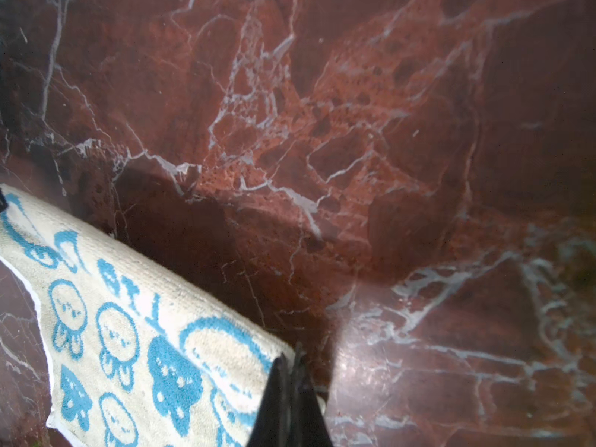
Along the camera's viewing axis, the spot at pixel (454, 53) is 95 millimeters out.
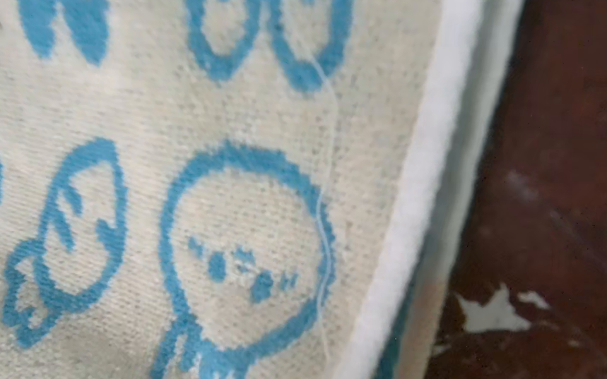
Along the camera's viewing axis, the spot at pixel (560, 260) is 88 millimeters out.
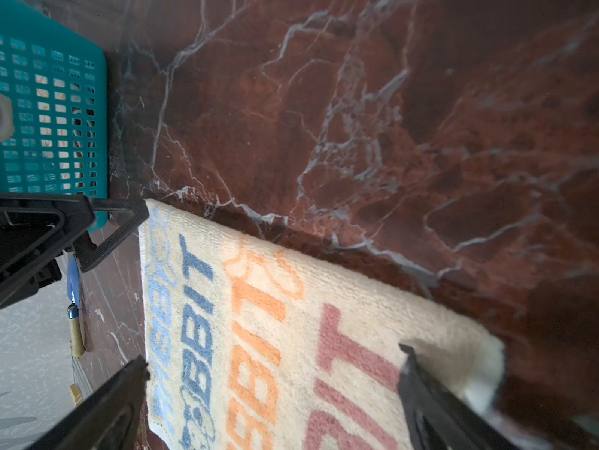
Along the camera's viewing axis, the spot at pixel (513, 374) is 92 millimeters out.
